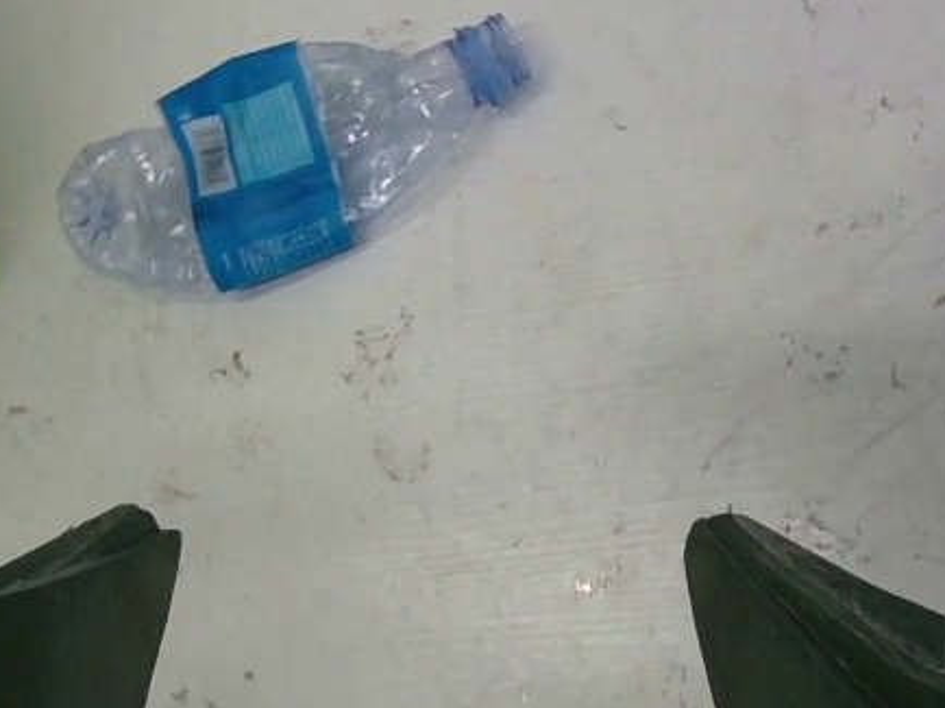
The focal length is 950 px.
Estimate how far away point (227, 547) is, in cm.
38.5
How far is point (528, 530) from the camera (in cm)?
33.7
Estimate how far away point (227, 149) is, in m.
0.387
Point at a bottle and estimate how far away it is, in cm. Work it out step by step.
Position in the image: (218, 234)
Endpoints: (69, 242), (526, 59)
Apparent size = √((526 − 69)² + (242 − 59)²) = 492 px
Real size ≈ 20.5 cm
Depth = focal length × real size / apparent size = 950 × 20.5 / 492 = 39.6 cm
